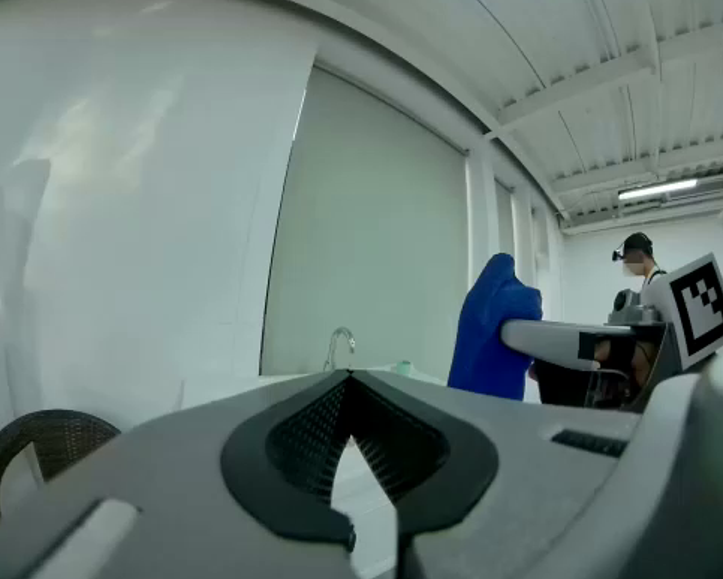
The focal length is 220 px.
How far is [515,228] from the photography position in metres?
2.401

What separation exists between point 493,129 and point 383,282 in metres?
1.711

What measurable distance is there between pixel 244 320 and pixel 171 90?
0.999 meters

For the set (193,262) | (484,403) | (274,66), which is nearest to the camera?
(484,403)

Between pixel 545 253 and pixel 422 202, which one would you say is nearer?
pixel 422 202

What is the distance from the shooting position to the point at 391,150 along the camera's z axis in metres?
1.319

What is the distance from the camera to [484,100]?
135.0 cm

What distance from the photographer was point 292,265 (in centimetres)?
100.4

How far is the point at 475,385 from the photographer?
0.578 feet

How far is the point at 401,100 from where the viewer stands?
1.309m

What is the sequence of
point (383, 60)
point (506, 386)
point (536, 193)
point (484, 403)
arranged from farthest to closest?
point (536, 193)
point (383, 60)
point (506, 386)
point (484, 403)

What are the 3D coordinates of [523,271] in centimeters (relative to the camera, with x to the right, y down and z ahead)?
(189.8, -17.0, 234.1)

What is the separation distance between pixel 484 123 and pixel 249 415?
2311mm

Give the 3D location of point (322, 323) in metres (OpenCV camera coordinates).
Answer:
(-0.188, 0.170, 1.091)

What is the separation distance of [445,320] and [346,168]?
122.9cm

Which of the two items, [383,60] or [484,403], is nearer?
[484,403]

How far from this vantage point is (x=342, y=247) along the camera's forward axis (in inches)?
44.93

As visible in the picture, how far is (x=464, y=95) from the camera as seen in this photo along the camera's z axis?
1.244m

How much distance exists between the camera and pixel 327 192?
1.083m

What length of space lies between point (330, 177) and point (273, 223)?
480 mm

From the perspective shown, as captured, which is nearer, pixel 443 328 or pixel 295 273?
pixel 295 273

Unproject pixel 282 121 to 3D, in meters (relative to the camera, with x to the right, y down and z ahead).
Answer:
(-0.349, -0.733, 0.798)

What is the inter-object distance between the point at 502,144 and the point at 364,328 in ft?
7.450
